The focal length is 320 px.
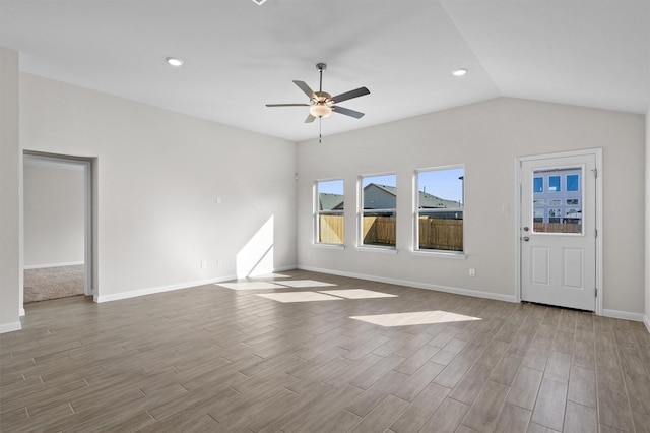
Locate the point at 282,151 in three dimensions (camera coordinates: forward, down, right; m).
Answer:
(7.43, -1.51, -0.99)

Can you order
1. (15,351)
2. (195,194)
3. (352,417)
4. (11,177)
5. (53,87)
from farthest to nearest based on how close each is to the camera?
1. (195,194)
2. (53,87)
3. (11,177)
4. (15,351)
5. (352,417)

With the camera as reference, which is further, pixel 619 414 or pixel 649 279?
pixel 649 279

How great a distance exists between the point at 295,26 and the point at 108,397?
3.42 m

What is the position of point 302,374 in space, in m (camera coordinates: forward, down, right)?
(2.58, 1.28, -0.19)

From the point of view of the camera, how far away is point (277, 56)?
3.61m

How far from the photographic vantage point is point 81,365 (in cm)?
273

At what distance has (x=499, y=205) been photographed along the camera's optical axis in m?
4.88

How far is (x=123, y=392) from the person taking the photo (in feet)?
7.56

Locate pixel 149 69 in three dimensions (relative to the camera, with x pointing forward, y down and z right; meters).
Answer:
(3.97, -1.83, -2.19)

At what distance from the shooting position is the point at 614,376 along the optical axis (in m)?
2.54

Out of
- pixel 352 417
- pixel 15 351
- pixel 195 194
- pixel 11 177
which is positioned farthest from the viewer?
pixel 195 194

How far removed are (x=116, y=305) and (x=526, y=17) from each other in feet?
19.1

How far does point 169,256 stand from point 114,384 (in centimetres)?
330

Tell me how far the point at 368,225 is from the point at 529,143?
3146 millimetres

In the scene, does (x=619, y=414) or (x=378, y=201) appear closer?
(x=619, y=414)

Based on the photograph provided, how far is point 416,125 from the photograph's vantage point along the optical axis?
18.7 ft

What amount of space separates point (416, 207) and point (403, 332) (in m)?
2.87

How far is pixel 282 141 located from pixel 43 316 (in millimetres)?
5223

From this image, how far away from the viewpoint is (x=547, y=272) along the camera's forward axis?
4.48m

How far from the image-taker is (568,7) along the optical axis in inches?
91.9

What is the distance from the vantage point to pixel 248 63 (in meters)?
3.79

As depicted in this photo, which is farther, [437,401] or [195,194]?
[195,194]
